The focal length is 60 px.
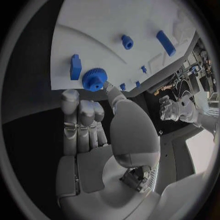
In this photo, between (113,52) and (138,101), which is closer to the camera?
(113,52)

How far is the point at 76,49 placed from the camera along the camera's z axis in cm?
6.3

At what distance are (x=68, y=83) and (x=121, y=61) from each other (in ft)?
0.404

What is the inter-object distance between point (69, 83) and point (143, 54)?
7.08 inches

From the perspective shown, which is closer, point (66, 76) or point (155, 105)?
point (66, 76)

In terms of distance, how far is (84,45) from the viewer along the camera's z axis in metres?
0.063

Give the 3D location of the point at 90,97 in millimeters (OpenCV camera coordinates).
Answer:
(-73, -42, 247)

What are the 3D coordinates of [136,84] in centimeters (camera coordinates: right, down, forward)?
(14.0, -10.3, 27.8)

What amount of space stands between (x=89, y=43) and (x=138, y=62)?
0.440 ft

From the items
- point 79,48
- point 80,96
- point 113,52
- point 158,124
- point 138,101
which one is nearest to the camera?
point 79,48

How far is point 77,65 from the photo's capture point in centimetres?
6.6

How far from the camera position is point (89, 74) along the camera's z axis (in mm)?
109

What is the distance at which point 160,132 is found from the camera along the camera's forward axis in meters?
2.270

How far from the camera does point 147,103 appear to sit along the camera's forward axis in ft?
8.866

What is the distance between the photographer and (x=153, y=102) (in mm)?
2490

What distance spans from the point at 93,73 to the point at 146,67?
7.34 inches

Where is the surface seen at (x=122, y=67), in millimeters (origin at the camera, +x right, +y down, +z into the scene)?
(35, -86, 140)

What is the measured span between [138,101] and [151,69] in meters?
1.766

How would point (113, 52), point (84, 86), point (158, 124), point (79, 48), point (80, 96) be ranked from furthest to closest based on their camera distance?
point (158, 124)
point (80, 96)
point (84, 86)
point (113, 52)
point (79, 48)

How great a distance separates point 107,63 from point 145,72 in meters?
0.137

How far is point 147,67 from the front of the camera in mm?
173

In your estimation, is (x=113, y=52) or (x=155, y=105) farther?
(x=155, y=105)

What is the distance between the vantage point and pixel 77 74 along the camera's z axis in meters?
0.073
